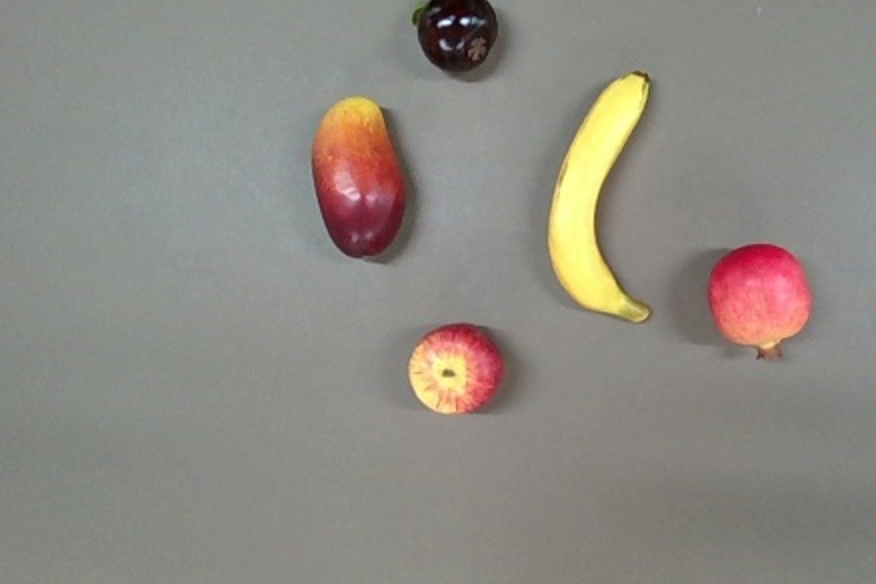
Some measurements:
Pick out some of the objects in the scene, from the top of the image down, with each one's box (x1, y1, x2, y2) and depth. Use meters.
1. yellow banana: [548, 72, 650, 322]; 0.599 m
2. red apple: [312, 96, 406, 258]; 0.579 m
3. red apple: [708, 244, 812, 360]; 0.562 m
4. red apple: [408, 324, 504, 414]; 0.582 m

